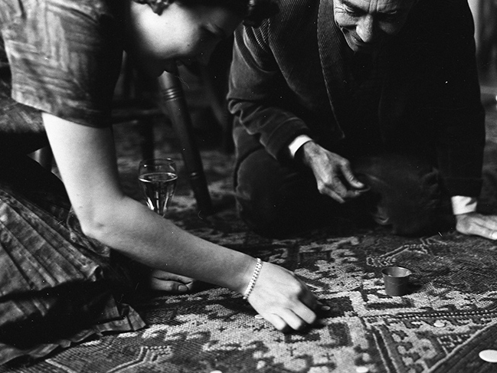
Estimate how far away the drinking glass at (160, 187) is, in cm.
146.5
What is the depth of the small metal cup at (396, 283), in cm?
119.8
